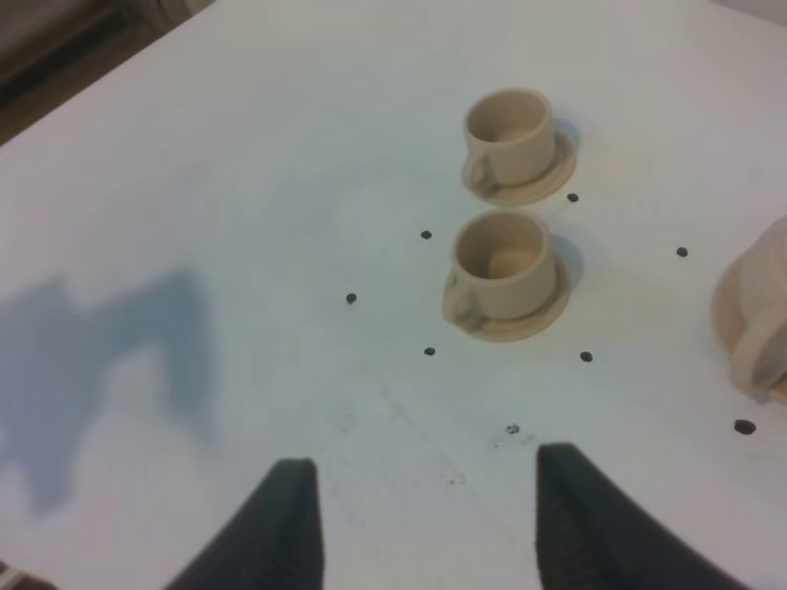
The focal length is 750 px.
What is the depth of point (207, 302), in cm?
49.1
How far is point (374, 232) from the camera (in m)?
0.491
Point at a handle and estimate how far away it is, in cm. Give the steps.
Location: (462, 312)
Opposite edges: (444, 289), (478, 324)
Size in the image = sqrt((478 - 444)^2 + (324 - 289)^2) = 49 px
Real size ≈ 3.0 cm
Depth = focal length * real size / size in the image = 750 * 3.0 / 49 = 45.9 cm
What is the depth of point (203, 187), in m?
0.557
